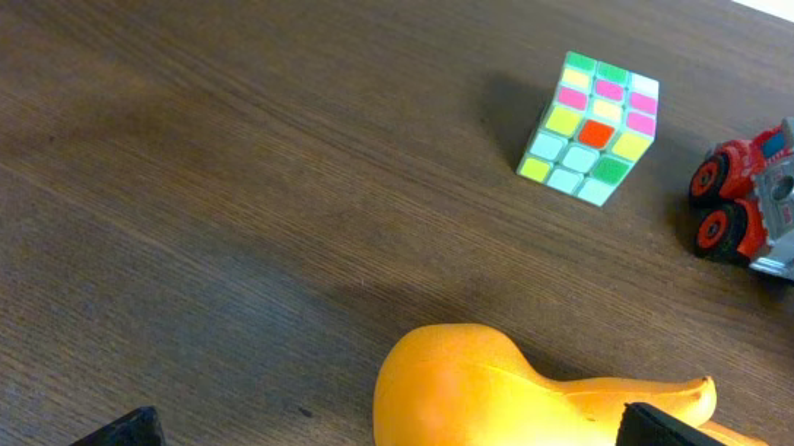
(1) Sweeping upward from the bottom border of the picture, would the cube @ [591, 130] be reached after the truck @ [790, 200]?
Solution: yes
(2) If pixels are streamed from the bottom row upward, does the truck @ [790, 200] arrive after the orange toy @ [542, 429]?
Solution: yes
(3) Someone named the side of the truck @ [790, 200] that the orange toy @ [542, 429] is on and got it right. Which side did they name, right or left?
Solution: left
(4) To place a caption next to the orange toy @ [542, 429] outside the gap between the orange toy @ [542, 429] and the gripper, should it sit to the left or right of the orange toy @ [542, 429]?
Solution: right
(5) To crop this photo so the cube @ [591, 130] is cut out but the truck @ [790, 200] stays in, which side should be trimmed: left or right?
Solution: left
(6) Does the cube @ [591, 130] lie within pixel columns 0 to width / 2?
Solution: no
